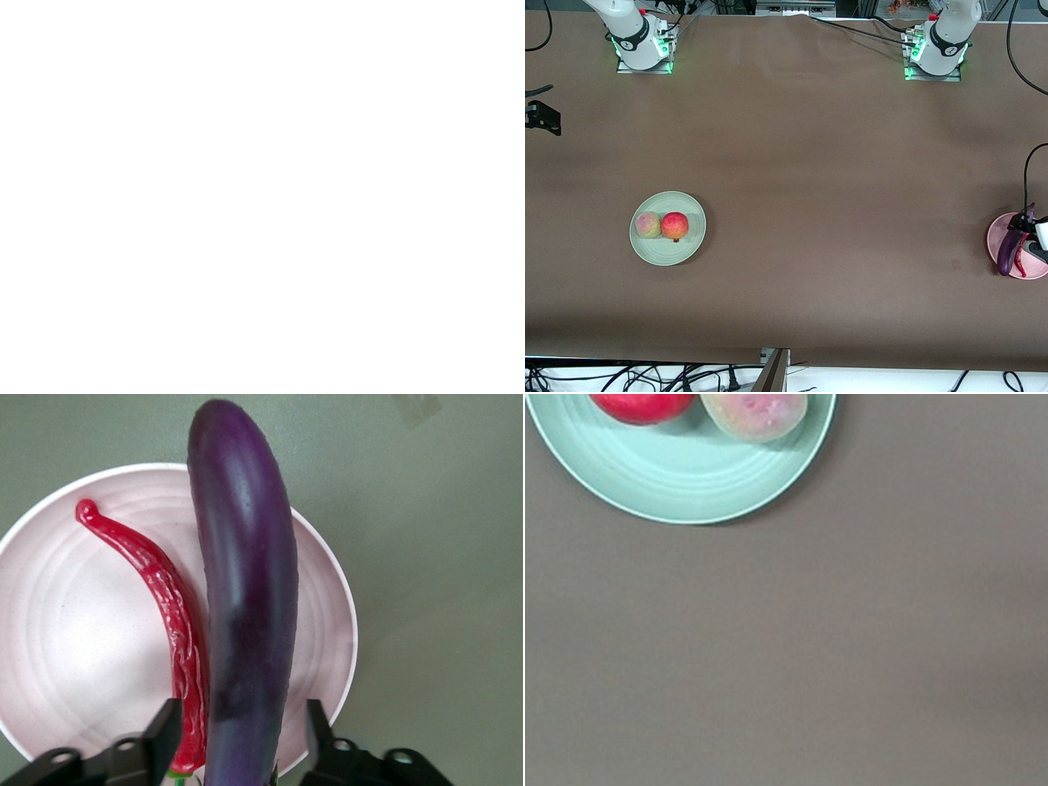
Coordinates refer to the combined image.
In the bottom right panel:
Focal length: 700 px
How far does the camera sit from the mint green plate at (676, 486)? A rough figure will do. 55 centimetres from the camera.
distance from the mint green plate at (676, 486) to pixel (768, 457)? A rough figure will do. Approximately 7 centimetres.
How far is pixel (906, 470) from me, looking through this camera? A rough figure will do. Around 54 centimetres.
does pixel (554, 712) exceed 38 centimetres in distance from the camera Yes
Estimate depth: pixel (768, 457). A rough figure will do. Maybe 54 centimetres.
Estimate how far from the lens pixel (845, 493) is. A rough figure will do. It's roughly 55 centimetres from the lens.
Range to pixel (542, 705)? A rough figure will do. About 63 centimetres.
